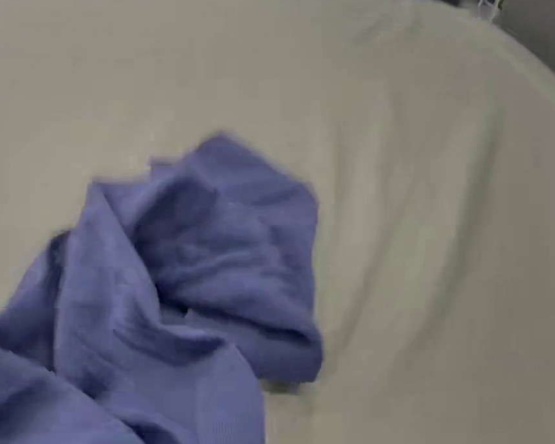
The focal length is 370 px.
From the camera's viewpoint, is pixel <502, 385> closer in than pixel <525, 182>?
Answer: yep
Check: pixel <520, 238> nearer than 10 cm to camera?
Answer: nope
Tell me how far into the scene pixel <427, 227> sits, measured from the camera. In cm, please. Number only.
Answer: 22.4
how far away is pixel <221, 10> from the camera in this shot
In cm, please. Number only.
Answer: 46.4
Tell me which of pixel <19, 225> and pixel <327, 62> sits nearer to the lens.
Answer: pixel <19, 225>
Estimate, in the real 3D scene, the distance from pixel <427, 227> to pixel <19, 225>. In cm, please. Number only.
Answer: 24.9
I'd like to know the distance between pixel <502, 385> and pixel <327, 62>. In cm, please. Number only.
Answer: 32.8
